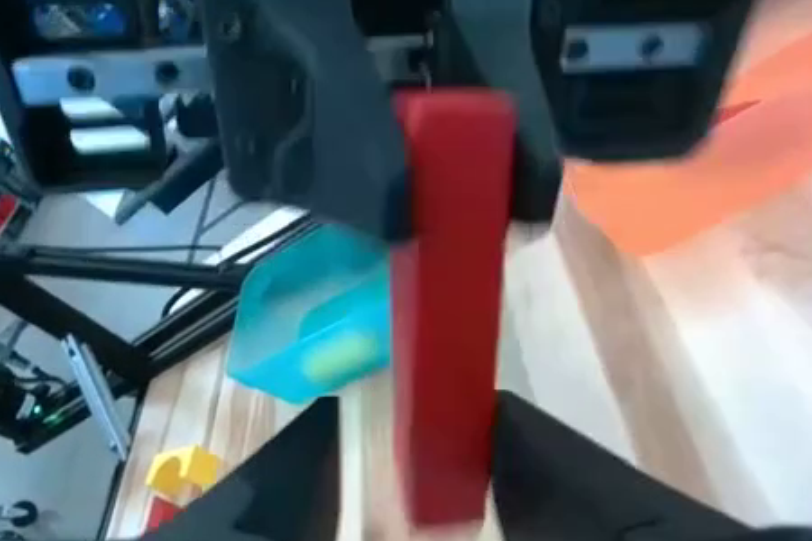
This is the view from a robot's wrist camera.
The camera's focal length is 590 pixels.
If depth keying removed only the more distant of the red bar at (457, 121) and the yellow cube at (184, 467), would the yellow cube at (184, 467) disappear from the picture?
=> yes
After swapping the positions of the yellow cube at (184, 467) and the red bar in an editor, which side of the red bar is the yellow cube at (184, 467) on, left or right?
=> right
Would the yellow cube at (184, 467) survive a crop that discards the left half of the image?
=> no
